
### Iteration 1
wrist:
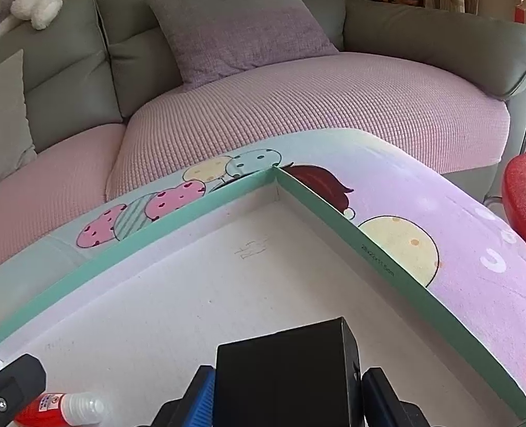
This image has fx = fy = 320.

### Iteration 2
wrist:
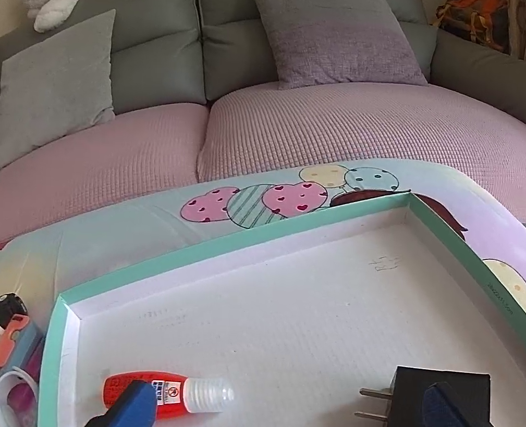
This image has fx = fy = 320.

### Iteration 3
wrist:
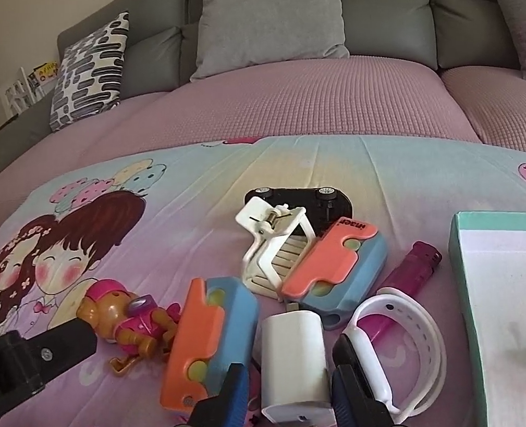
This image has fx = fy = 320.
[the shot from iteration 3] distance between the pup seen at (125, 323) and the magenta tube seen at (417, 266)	17 centimetres
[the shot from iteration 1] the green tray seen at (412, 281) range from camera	14 centimetres
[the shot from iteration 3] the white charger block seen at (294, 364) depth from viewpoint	11 centimetres
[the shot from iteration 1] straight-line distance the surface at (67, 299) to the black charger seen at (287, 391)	19 centimetres
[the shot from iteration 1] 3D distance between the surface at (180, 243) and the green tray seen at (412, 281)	16 centimetres
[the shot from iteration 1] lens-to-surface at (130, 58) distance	78 centimetres
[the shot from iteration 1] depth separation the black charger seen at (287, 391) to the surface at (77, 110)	68 centimetres
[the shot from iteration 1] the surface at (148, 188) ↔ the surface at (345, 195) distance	21 centimetres
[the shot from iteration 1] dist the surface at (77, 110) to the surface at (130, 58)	20 centimetres
